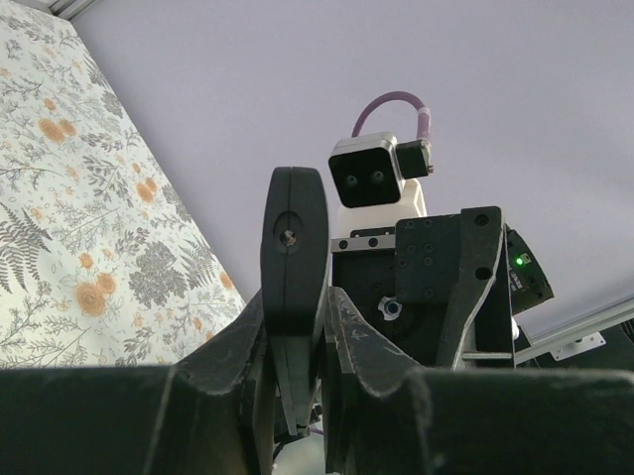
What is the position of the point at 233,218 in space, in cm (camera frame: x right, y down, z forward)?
(-17.5, -3.9, 89.3)

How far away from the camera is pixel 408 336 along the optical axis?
248 mm

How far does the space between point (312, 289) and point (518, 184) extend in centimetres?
83.4

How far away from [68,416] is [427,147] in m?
0.269

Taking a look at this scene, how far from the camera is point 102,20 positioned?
824 millimetres

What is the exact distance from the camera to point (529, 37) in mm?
750

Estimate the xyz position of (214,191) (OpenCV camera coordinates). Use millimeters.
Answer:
(-212, -95, 884)

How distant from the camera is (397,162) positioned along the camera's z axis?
27.2 centimetres

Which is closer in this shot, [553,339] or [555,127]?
[555,127]

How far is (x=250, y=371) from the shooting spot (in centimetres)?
7.7

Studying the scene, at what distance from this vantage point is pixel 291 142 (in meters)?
0.843

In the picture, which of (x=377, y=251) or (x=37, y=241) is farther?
(x=37, y=241)

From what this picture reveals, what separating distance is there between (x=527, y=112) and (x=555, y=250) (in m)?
0.272

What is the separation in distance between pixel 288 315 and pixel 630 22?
0.920 metres

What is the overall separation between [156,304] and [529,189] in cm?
69.6

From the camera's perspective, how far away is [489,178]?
0.817 m

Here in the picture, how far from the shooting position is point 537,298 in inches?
11.53

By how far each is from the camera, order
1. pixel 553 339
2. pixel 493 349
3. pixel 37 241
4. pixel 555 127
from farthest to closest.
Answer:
pixel 553 339, pixel 555 127, pixel 37 241, pixel 493 349

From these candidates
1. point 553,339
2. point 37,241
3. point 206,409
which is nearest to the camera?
point 206,409

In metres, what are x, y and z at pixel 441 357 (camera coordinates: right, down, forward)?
(0.051, 0.049, 0.174)

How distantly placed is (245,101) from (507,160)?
0.513 m

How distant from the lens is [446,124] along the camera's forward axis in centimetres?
80.2
